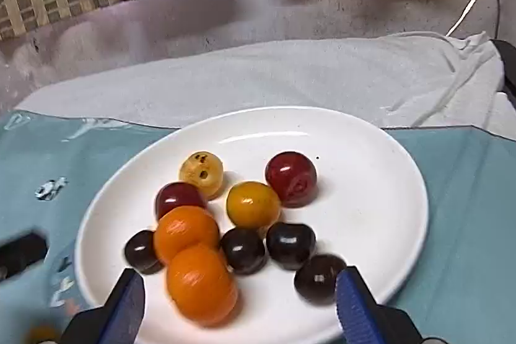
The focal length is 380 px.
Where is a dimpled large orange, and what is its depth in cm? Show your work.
Position in the image: (201, 286)
Endpoints: (182, 250), (221, 323)
Size in the image = sqrt((221 - 182)^2 + (323 - 250)^2) = 83 px
Real size: about 4.8 cm
Distance = focal length * real size / size in the image = 380 * 4.8 / 83 = 22.0 cm
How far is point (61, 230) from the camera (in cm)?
32.7
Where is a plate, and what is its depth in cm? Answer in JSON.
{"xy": [366, 213], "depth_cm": 26.6}
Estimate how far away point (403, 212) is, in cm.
23.9
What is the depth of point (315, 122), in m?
0.344
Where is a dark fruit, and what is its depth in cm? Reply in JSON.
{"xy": [314, 281], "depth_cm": 20.8}
